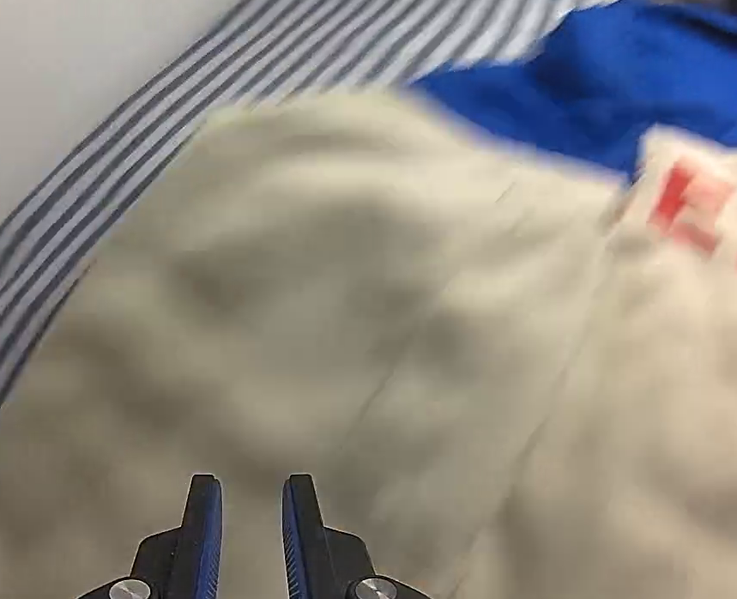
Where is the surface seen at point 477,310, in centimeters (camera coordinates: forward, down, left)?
(23.3, 0.4, -4.9)

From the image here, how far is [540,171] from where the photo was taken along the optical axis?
27.8 centimetres

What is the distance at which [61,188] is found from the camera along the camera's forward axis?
1.121ft

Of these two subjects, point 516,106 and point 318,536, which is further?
point 516,106

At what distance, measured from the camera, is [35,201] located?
0.341m

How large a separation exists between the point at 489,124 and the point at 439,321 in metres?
0.129

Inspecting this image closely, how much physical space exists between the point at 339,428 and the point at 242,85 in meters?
0.288

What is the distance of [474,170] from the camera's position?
11.12 inches

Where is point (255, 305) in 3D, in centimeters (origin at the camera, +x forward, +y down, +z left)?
(23.7, 0.2, 5.2)

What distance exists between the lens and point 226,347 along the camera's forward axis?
0.226m

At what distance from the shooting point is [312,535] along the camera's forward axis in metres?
0.087

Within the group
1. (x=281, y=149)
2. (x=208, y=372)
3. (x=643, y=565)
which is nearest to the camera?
(x=643, y=565)

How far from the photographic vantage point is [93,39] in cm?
37.9

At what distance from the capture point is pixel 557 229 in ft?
0.848

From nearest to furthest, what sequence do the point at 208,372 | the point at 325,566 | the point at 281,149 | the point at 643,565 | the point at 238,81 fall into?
the point at 325,566 < the point at 643,565 < the point at 208,372 < the point at 281,149 < the point at 238,81

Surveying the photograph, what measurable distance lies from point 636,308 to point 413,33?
273 mm

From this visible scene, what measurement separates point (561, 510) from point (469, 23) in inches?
14.12

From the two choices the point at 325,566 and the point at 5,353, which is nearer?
the point at 325,566

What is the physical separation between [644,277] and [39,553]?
0.313m

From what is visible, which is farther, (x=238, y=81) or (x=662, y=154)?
(x=238, y=81)

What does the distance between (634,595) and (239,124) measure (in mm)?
310

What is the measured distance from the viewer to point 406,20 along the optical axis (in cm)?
39.6

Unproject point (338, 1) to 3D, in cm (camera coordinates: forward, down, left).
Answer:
(44.1, -28.1, 1.3)
